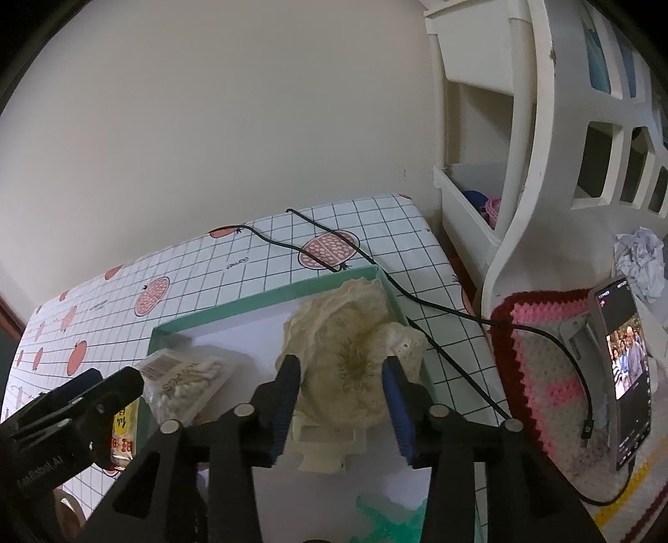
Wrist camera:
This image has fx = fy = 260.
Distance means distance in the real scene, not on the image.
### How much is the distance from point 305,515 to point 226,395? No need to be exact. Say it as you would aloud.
one hundred twelve millimetres

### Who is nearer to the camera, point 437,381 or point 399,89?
point 437,381

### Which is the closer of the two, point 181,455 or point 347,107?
point 181,455

